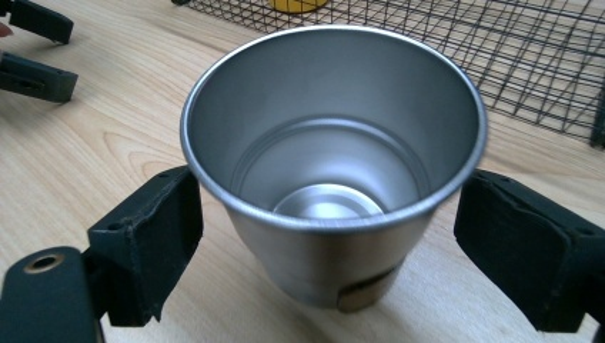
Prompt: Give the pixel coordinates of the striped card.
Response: not in view

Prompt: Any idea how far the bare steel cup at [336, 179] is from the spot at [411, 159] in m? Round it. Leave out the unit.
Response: 0.04

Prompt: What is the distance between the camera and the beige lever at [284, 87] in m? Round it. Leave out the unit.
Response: no beige lever in view

